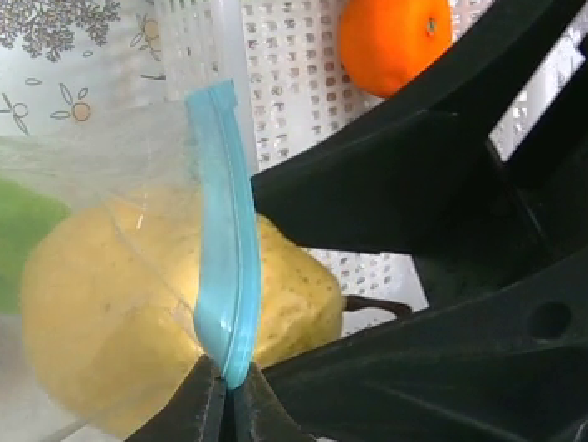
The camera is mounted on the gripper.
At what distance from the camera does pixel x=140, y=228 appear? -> 17.5 cm
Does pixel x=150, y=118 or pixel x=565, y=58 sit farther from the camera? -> pixel x=565, y=58
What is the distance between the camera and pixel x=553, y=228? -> 18.1 cm
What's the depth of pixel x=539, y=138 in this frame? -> 20.1 cm
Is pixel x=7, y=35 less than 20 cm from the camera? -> no
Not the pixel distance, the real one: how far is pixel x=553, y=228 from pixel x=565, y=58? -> 30.0 cm
